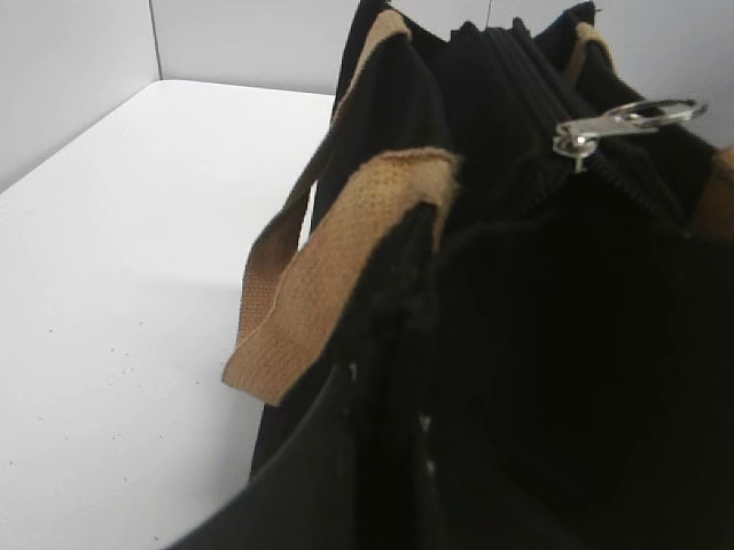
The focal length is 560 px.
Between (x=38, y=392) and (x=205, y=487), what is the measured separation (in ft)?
0.283

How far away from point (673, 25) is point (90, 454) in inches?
26.23

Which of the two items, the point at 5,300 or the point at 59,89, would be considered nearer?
the point at 5,300

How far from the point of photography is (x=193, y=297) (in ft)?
0.975

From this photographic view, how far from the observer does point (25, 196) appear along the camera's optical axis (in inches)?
14.23

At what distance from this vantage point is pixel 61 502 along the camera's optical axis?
0.200 meters

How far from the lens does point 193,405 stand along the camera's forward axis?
241 mm

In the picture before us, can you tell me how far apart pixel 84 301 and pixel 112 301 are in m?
0.013

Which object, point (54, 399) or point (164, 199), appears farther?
point (164, 199)

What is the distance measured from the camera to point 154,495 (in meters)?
0.207

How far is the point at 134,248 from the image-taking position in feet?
1.072

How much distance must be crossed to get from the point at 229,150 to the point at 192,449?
27.5 cm

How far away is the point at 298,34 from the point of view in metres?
0.590

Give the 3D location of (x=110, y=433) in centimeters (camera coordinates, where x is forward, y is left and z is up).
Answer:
(22.5, 10.3, -6.9)

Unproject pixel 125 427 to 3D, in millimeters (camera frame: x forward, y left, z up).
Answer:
(228, 99, -68)

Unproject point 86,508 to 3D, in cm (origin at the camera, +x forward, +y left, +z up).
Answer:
(20.0, 10.0, -8.8)

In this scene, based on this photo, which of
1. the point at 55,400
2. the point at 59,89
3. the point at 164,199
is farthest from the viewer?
the point at 59,89

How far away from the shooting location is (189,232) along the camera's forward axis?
347 millimetres

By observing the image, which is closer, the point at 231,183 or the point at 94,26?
the point at 231,183

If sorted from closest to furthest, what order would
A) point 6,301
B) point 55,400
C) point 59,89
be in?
1. point 55,400
2. point 6,301
3. point 59,89

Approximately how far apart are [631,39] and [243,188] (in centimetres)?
47.4

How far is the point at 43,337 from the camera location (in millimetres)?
262
